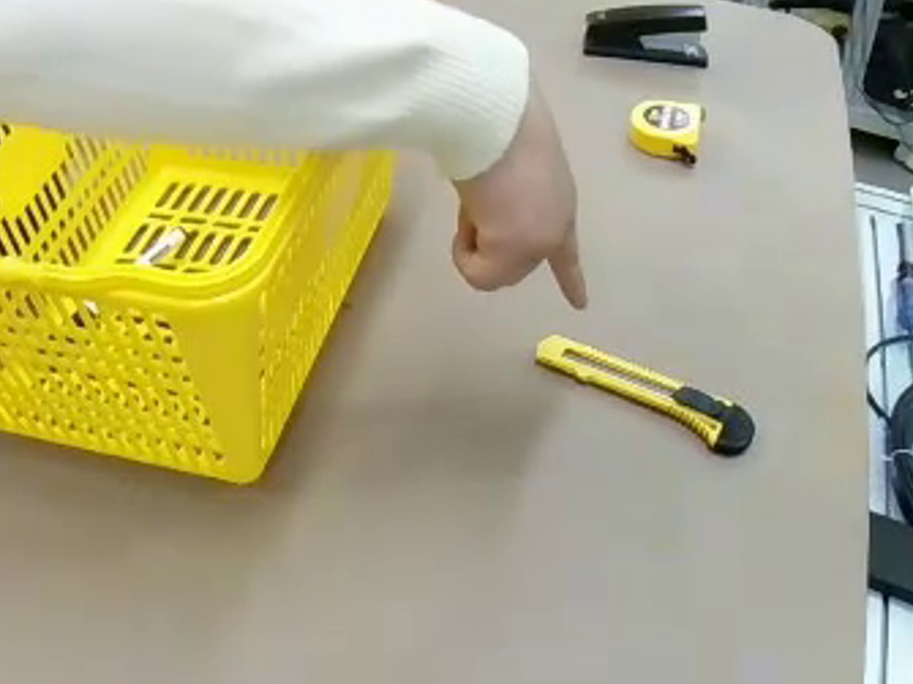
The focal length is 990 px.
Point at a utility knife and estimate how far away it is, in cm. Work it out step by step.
Location: (647, 393)
Opposite edges: (546, 339), (751, 441)
Size in the image = sqrt((751 - 546)^2 + (441 - 339)^2) = 229 px
Actual size ≈ 14.3 cm
Distance from the camera = focal length * actual size / size in the image = 990 * 14.3 / 229 = 61.8 cm
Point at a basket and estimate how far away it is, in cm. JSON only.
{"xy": [110, 287], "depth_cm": 39.0}
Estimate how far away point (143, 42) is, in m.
0.357
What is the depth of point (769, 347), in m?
0.627
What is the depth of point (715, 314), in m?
0.645
